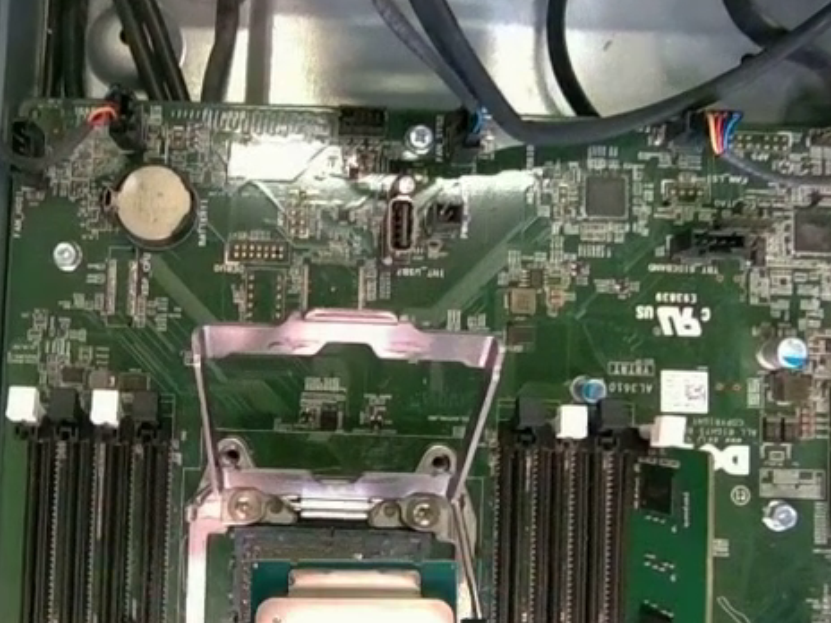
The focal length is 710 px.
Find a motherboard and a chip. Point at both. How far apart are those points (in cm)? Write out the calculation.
Motherboard: pixel (647, 400), depth ≈ 19.2 cm
Chip: pixel (813, 224), depth ≈ 19.4 cm
Offset across the image ≈ 6.8 cm
Depth offset = 19.4 − 19.2 = 0.2 cm
Straight-line distance = √(offset across the image² + depth offset²) = √(6.8² + 0.2²) = 6.8 cm
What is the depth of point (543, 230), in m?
0.194
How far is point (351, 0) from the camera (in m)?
0.210
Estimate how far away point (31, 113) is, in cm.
19.3
